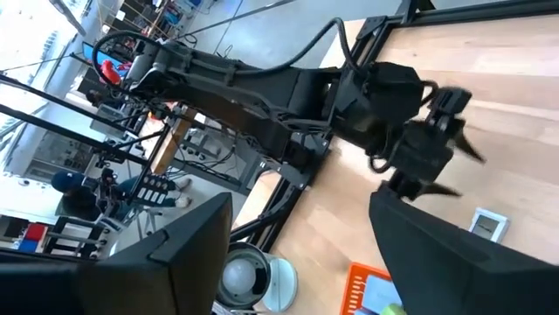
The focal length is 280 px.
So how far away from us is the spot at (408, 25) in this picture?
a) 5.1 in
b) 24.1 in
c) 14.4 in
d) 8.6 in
b) 24.1 in
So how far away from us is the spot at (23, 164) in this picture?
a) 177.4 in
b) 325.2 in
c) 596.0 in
a) 177.4 in
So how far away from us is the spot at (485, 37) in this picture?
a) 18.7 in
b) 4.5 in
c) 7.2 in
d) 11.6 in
a) 18.7 in
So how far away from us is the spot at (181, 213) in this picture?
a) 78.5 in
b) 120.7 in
b) 120.7 in
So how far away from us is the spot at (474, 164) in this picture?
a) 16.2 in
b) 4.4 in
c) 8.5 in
a) 16.2 in
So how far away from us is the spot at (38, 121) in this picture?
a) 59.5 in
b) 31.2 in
a) 59.5 in
